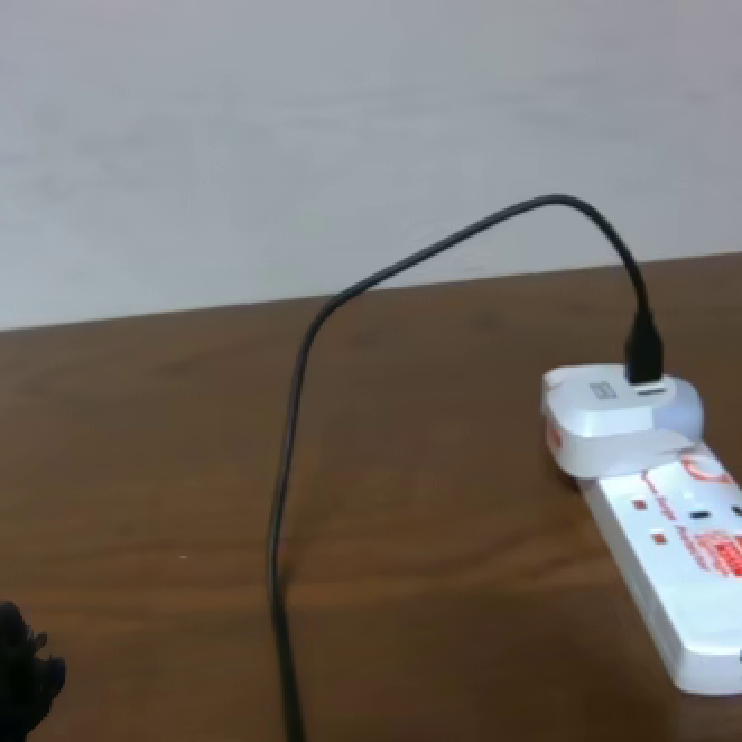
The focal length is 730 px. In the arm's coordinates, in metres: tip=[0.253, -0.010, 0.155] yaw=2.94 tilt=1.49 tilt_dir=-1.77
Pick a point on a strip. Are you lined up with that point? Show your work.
Strip: pixel (687, 559)
Where the gripper would land if lowered vertically: below the picture
Error right in the picture: about 0.107 m
Error up in the picture: about 0.159 m
Picture right, in the arm's axes = (cos(yaw), sin(yaw)) = (cos(2.94), sin(2.94)) = (-0.980, 0.200)
Picture up, in the arm's axes = (-sin(yaw), cos(yaw)) = (-0.200, -0.980)
Move = error right * picture right + error up * picture up = 0.107 * (-0.980, 0.200) + 0.159 * (-0.200, -0.980) = (-0.137, -0.134) m
New position = tip + move = (0.253, -0.010) + (-0.137, -0.134) = (0.116, -0.144) m
Distance to move = sqrt((-0.137)^2 + (-0.134)^2) = 0.192 m
Lined up (within 0.02 m)? 0.192 >= 0.02, so no
